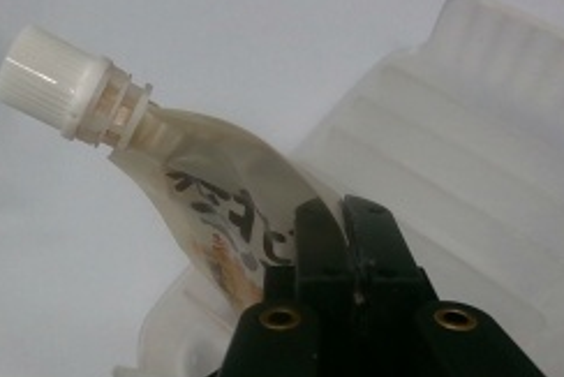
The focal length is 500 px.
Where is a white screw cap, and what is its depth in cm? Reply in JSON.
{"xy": [52, 75], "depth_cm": 10.3}
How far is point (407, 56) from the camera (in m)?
0.281
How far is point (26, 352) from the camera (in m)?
0.264
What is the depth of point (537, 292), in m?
0.215
